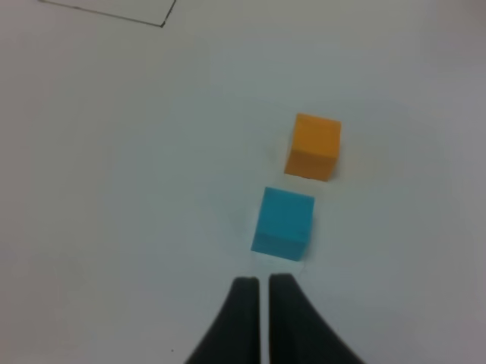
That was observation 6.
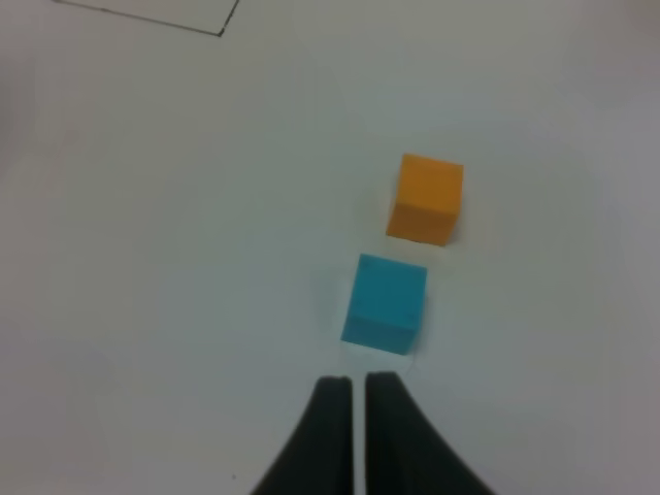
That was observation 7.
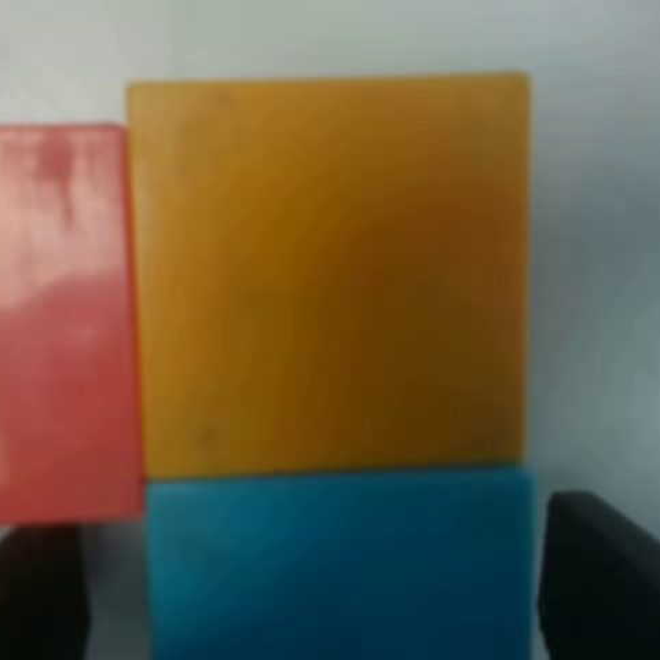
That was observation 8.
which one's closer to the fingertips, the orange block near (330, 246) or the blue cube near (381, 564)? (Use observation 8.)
blue cube
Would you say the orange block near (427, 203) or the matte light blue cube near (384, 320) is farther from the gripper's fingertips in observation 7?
orange block
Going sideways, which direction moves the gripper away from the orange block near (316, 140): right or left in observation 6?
left
